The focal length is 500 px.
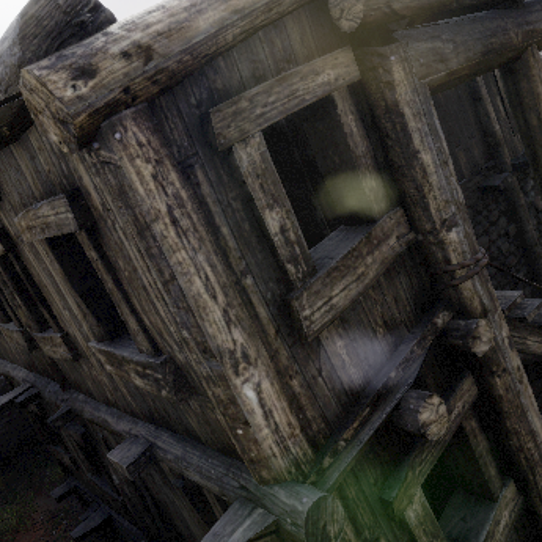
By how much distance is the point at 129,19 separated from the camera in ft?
9.24

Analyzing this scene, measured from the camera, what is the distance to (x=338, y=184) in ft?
12.6

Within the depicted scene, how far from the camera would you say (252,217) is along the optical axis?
319cm

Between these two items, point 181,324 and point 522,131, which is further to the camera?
point 522,131

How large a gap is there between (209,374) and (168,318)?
1.30ft

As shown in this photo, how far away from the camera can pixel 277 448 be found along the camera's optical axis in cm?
307

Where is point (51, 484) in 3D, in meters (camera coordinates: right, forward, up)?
(-6.26, 16.30, -6.27)

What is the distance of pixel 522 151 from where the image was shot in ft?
28.9

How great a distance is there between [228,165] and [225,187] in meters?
0.14

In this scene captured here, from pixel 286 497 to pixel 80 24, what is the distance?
111 inches

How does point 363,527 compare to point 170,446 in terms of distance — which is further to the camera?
point 170,446

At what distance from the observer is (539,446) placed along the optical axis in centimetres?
438

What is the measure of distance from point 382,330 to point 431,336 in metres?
0.47

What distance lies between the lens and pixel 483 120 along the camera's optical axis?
8.05 metres

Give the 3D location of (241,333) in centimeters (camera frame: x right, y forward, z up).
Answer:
(-15, 297, -36)

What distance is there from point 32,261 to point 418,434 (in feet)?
12.1

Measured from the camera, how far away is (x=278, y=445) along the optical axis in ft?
10.1

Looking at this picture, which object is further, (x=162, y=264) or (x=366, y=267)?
(x=366, y=267)

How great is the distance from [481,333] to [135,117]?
2.98m

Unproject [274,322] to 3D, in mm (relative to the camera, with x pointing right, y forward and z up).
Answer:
(38, 3215, -326)

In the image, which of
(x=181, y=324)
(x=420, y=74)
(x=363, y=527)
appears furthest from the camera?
(x=420, y=74)

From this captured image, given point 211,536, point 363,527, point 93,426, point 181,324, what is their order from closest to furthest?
1. point 181,324
2. point 211,536
3. point 363,527
4. point 93,426

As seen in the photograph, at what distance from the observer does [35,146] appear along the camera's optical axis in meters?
3.42
